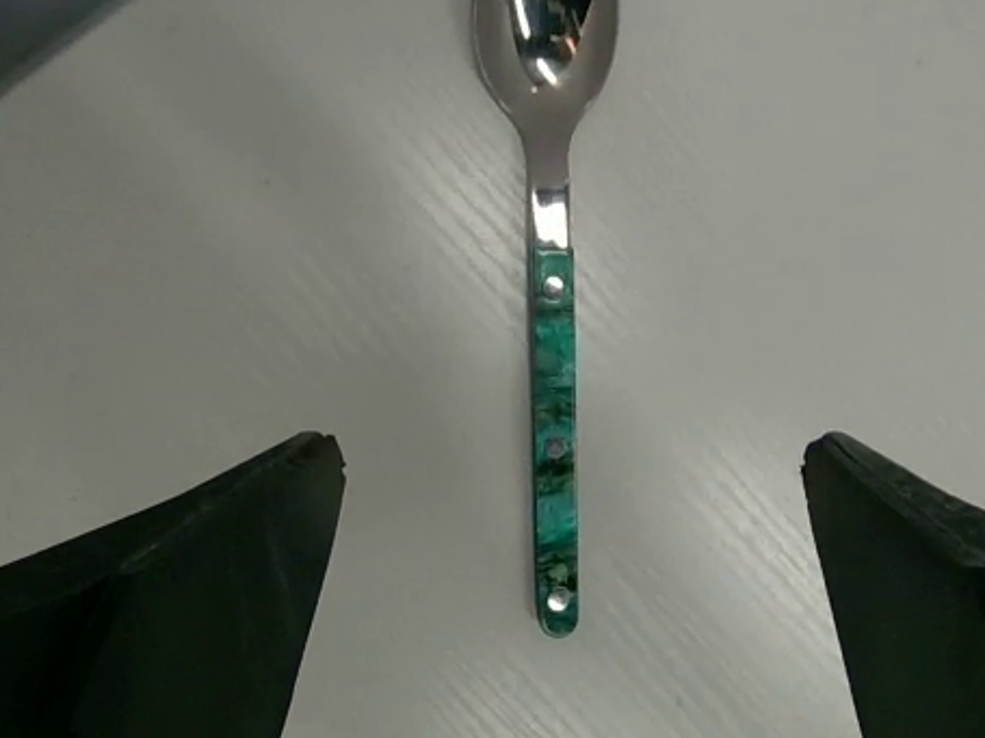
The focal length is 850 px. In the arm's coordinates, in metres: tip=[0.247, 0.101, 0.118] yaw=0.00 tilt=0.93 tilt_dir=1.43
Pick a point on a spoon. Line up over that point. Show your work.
Spoon: pixel (550, 364)
Going straight down, the gripper lands at: (522, 418)
Gap right in the picture ~ 0.008 m
Gap up in the picture ~ 0.016 m
Picture right, in the arm's axes = (cos(yaw), sin(yaw)) = (cos(0.00), sin(0.00)) = (1.000, 0.000)
Picture up, in the arm's axes = (-sin(yaw), cos(yaw)) = (0.000, 1.000)
Move = gap right * picture right + gap up * picture up = 0.008 * (1.000, 0.000) + 0.016 * (0.000, 1.000) = (0.008, 0.016) m
Goal = tip + move = (0.247, 0.101) + (0.008, 0.016) = (0.255, 0.117) m
Distance to move = sqrt(0.008**2 + 0.016**2) = 0.018 m
Lined up before the move (within 0.02 m)? 0.018 < 0.02, so yes
